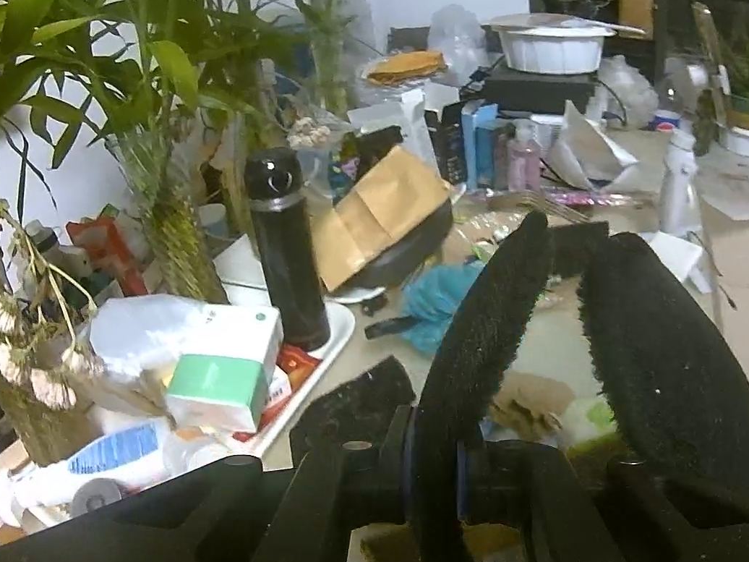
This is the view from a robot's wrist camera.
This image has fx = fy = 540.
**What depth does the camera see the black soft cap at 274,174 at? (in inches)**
~20.6 inches

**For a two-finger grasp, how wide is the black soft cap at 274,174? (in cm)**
~5.9 centimetres

